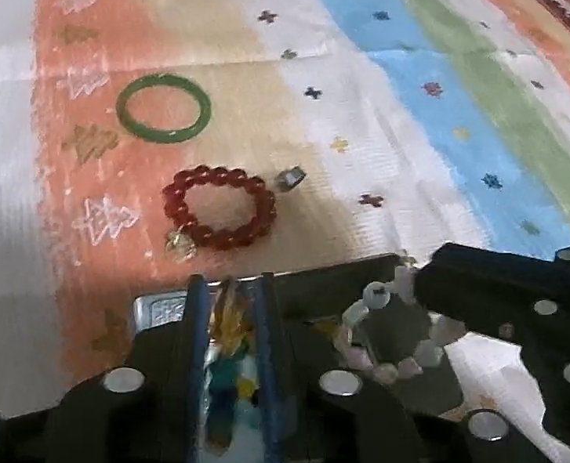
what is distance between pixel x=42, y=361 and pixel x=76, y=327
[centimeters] That's roughly 2.9 centimeters.
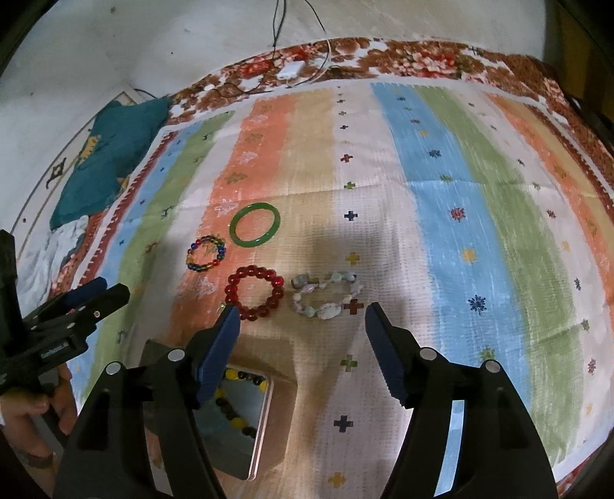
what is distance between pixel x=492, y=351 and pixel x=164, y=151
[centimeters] That's roughly 84.2 centimeters.
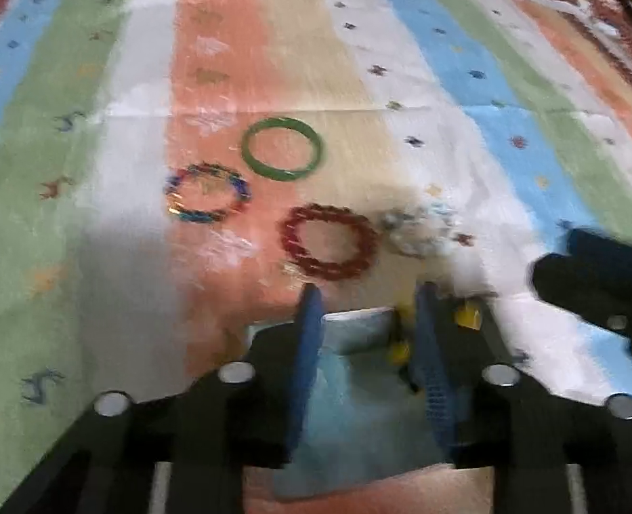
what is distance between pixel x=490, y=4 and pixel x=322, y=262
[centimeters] That's roughly 67.7 centimeters.
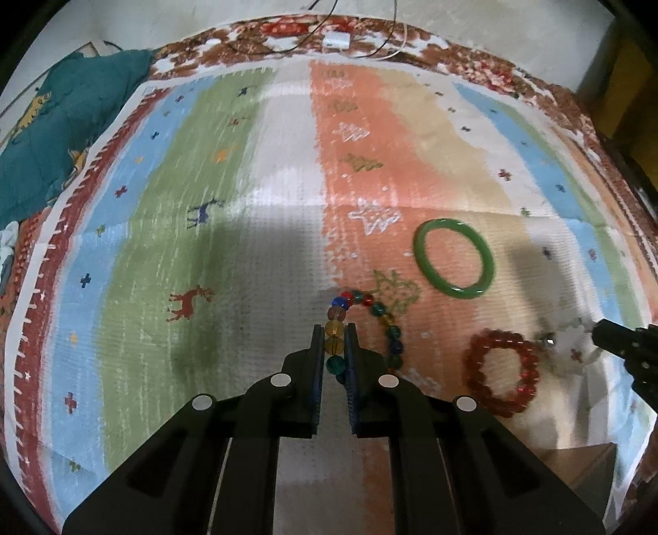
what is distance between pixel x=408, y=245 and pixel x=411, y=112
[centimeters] That's roughly 24.9 centimeters.
